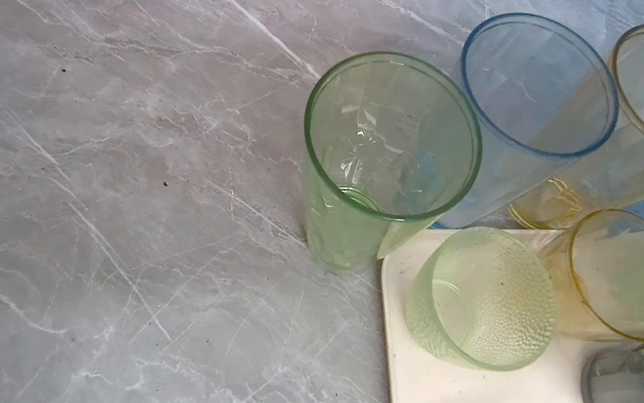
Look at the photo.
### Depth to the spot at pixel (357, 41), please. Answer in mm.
394

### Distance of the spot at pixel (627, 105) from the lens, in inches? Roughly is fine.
9

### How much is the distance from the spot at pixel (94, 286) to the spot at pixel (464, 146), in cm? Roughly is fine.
25

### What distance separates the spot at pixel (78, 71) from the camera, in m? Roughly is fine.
0.35

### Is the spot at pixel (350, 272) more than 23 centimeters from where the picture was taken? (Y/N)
Y

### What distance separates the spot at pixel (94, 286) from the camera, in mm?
291

